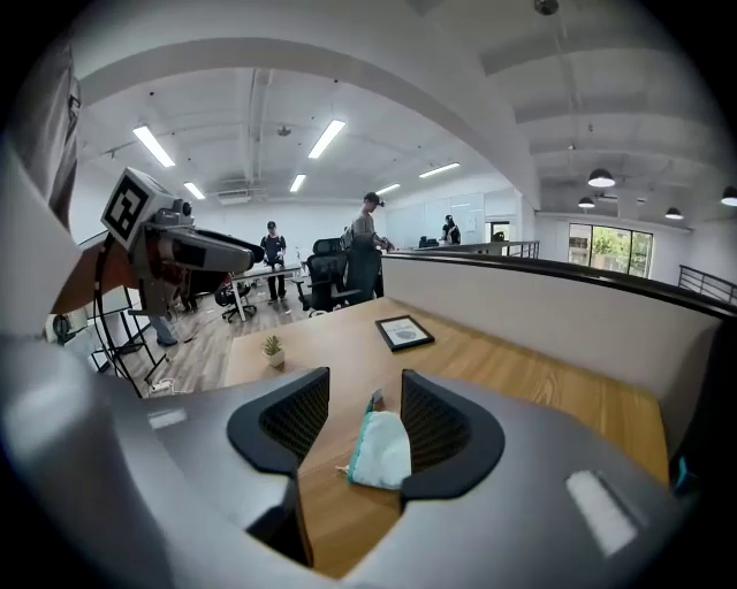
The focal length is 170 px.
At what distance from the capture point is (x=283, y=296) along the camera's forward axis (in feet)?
12.09

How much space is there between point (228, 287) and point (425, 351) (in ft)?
10.79

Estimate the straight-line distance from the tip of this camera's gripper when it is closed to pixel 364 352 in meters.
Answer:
0.44

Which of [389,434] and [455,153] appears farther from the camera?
[455,153]

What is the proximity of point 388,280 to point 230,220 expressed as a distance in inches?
221.33

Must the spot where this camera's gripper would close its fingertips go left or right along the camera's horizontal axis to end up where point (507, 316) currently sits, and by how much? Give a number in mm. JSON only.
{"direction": "right", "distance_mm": 466}

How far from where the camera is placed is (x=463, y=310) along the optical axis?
62.0 centimetres

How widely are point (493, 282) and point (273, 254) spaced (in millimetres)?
3665

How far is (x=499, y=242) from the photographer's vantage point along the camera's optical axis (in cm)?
219.9

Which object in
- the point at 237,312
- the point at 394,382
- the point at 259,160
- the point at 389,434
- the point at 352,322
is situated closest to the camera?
the point at 389,434

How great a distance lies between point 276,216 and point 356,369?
572.6cm

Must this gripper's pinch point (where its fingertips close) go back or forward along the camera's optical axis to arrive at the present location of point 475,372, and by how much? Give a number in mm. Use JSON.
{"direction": "forward", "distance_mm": 277}

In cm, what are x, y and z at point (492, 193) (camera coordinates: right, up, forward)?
(355.5, 268.0, 400.2)

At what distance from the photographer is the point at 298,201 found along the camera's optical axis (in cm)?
511.0

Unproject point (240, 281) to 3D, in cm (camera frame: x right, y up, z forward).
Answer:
(-205.6, 9.0, 240.5)

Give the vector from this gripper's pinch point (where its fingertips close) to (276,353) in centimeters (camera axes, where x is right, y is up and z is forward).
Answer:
(-26.0, -14.3, 34.6)

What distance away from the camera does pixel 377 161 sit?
438.3 centimetres

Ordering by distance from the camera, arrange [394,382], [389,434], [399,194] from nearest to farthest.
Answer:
[389,434], [394,382], [399,194]

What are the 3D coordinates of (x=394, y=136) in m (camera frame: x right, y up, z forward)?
(0.596, 3.476, 3.227)

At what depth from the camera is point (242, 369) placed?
432 millimetres

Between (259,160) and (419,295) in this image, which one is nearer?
(419,295)

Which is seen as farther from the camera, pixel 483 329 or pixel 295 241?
pixel 295 241

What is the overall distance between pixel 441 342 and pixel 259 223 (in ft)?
18.93

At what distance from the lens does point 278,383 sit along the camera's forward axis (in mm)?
68

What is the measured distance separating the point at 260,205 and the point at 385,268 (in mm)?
5509

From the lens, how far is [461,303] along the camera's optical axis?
624 mm

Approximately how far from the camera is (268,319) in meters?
2.60
